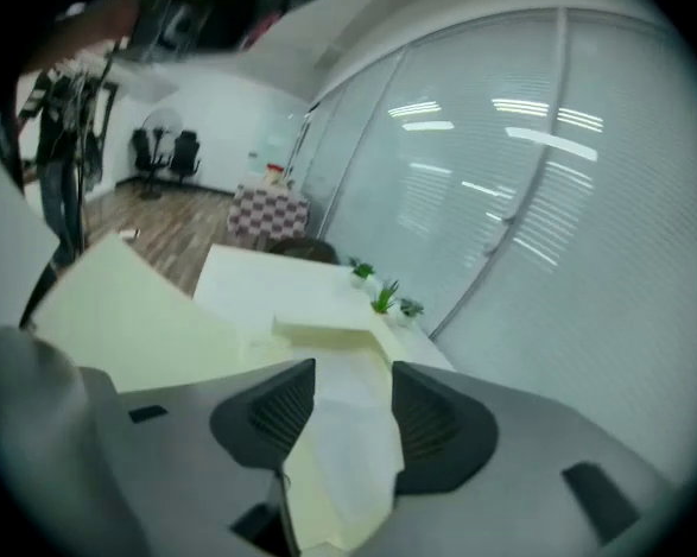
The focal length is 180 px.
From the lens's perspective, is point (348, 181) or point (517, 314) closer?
point (517, 314)

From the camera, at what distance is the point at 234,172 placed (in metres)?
2.569

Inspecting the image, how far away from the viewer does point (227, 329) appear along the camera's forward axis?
28.8 cm

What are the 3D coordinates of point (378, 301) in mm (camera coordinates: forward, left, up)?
(474, -79, -61)

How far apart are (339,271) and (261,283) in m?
0.308

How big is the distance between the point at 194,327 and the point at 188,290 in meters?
1.123

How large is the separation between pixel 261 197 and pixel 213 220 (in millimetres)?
1285

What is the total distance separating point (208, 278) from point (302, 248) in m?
0.894

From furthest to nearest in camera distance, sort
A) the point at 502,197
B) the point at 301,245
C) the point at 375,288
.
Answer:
1. the point at 301,245
2. the point at 375,288
3. the point at 502,197

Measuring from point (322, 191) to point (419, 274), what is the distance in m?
1.147

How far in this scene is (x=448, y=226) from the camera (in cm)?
53.5

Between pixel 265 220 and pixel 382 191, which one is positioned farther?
pixel 265 220

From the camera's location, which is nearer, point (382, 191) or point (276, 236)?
point (382, 191)

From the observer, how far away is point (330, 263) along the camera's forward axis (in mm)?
1109

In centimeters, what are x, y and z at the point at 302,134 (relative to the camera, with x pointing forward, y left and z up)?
(255.3, 82.0, 249.5)

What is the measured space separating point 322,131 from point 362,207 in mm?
1471

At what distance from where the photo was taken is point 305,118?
2.455 meters

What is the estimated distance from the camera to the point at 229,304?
1.090ft

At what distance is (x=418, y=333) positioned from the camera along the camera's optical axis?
0.529 metres

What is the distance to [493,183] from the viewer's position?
0.404m

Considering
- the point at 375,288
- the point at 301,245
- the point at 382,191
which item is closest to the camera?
the point at 375,288

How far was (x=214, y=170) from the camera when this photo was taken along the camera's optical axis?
2.413 meters

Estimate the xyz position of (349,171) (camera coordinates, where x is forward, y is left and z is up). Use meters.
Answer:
(1.075, -0.006, 0.707)
